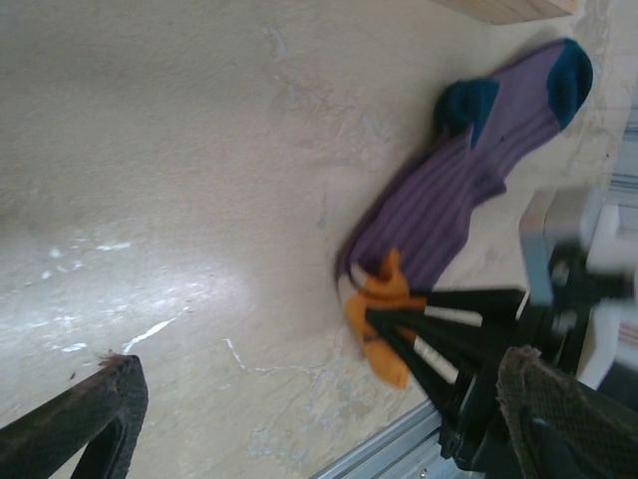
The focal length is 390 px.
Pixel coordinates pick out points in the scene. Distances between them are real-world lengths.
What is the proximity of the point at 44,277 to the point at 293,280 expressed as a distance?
11.0 centimetres

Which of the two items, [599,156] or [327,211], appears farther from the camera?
[599,156]

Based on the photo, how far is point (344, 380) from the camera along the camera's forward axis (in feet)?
0.844

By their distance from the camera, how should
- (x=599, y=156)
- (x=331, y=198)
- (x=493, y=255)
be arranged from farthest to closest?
(x=599, y=156), (x=493, y=255), (x=331, y=198)

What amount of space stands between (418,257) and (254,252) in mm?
120

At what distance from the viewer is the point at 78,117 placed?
4.98 inches

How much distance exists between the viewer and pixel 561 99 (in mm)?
305

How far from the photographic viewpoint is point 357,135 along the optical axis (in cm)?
20.8

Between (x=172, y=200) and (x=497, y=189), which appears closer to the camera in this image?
(x=172, y=200)

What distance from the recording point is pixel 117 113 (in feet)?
0.438

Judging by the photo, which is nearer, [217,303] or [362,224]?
[217,303]

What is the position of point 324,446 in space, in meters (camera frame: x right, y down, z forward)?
(0.006, 0.142, 0.262)

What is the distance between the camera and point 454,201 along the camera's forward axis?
0.259 meters

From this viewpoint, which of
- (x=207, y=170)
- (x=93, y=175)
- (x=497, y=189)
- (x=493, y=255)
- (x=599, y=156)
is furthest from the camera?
(x=599, y=156)

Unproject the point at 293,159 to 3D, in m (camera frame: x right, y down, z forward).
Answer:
(-0.010, -0.037, 0.186)

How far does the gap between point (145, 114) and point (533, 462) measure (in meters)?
0.152

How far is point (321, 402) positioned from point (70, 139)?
0.202 metres

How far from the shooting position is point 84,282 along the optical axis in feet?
0.461

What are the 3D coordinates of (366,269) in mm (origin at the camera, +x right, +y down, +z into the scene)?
(30, 19, 228)

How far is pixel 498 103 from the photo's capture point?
10.74 inches

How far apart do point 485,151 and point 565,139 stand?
0.184 m

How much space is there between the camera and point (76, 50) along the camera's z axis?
4.79 inches
